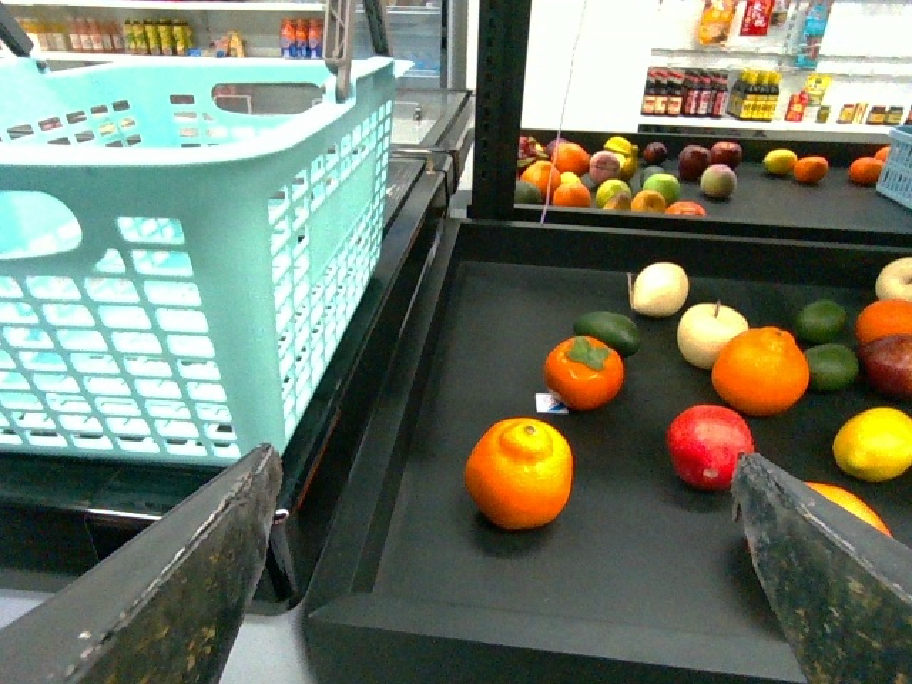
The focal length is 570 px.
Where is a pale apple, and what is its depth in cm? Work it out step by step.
Position in the image: (707, 324)
Endpoints: (683, 355), (729, 306)
Apparent size = √((729 - 683)² + (355 - 306)²) = 67 px
Actual size ≈ 9.0 cm
Depth = focal length × actual size / apparent size = 570 × 9.0 / 67 = 76.6 cm
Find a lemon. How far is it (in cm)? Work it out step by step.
Position in the image: (872, 448)
Endpoints: (872, 408), (872, 480)
Apparent size = 480 - 408 = 72 px
Actual size ≈ 7.3 cm
Depth = focal length × actual size / apparent size = 570 × 7.3 / 72 = 57.8 cm
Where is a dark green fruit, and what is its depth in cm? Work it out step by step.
Position in the image: (609, 327)
Endpoints: (582, 316), (639, 343)
Apparent size = √((639 - 582)² + (343 - 316)²) = 63 px
Actual size ≈ 8.1 cm
Depth = focal length × actual size / apparent size = 570 × 8.1 / 63 = 73.3 cm
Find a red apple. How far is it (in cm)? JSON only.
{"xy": [707, 435], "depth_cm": 53.5}
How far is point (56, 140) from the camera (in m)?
0.44
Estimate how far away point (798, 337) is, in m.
0.81
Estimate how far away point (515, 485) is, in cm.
47.1
